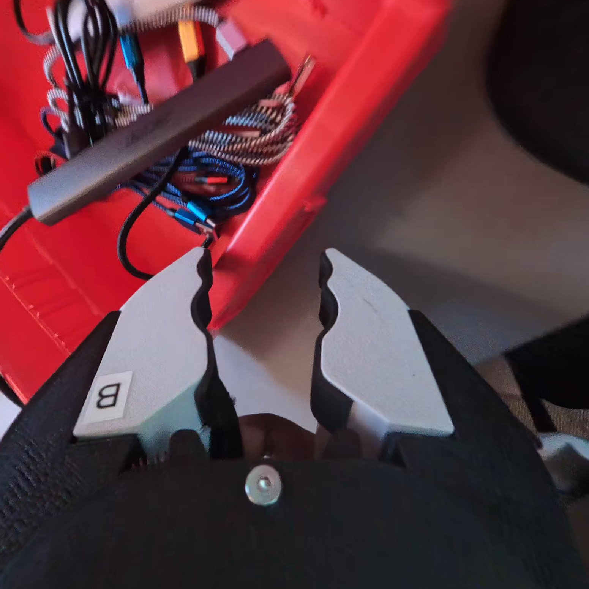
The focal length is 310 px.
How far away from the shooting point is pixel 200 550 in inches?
1.74

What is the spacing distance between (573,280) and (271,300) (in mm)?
137

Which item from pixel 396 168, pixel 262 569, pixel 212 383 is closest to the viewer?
pixel 262 569

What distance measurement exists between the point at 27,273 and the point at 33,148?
13.1cm

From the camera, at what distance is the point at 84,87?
14.1 cm

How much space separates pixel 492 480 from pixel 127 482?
0.205ft

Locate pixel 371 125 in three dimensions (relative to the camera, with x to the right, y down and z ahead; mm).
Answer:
(26, -59, 105)

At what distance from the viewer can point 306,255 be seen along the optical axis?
0.170m

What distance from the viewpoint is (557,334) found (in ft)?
0.568

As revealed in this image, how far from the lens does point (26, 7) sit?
180 millimetres

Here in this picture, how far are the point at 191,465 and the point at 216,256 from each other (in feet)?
0.493

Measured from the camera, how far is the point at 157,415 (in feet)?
0.216

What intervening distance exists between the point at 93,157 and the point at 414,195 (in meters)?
0.141

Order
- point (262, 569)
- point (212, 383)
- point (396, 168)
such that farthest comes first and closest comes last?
point (396, 168) > point (212, 383) > point (262, 569)

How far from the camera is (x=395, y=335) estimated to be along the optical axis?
0.303ft

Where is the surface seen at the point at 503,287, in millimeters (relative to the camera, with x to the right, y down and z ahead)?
(89, -4, 141)

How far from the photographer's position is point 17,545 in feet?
0.143

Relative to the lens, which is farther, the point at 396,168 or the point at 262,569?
the point at 396,168

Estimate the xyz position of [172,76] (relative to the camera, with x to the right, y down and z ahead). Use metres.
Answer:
(-0.070, -0.125, 0.160)

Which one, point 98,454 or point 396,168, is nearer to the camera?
point 98,454

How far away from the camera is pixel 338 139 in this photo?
9.6 cm
